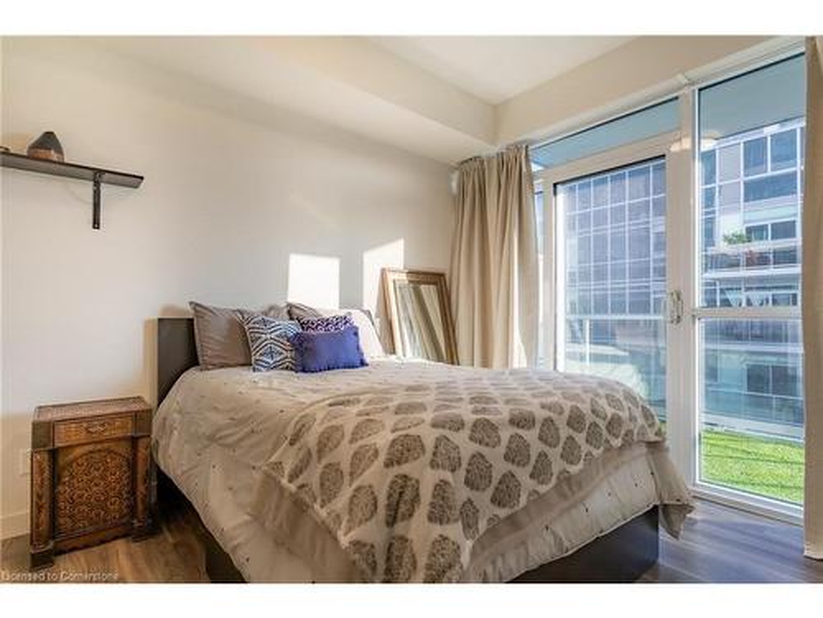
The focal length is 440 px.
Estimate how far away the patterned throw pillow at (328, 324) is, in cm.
262.1
